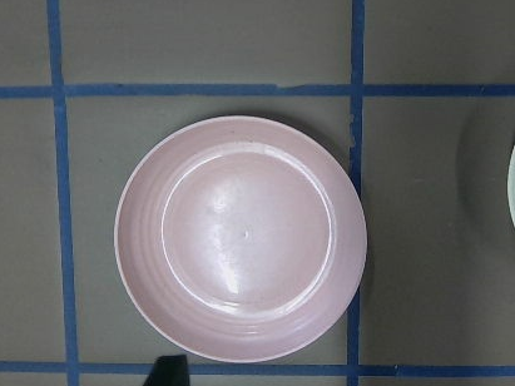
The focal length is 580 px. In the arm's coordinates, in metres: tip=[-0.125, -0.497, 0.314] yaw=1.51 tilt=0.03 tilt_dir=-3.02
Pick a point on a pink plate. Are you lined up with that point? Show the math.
Pink plate: pixel (241, 236)
Going straight down, the gripper lands at: (338, 194)
Offset right in the image ~ -0.083 m
Offset up in the image ~ -0.036 m
Image right, in the arm's axes = (cos(yaw), sin(yaw)) = (cos(1.51), sin(1.51)) = (0.061, 0.998)
Image up, in the arm's axes = (-sin(yaw), cos(yaw)) = (-0.998, 0.061)
Move = offset right * image right + offset up * image up = -0.083 * (0.061, 0.998) + (-0.036) * (-0.998, 0.061) = (0.031, -0.085) m
Target = tip + move = (-0.125, -0.497) + (0.031, -0.085) = (-0.094, -0.582) m
Distance to move = sqrt(0.031**2 + (-0.085)**2) = 0.090 m
Lined up (within 0.02 m)? 0.090 >= 0.02, so no
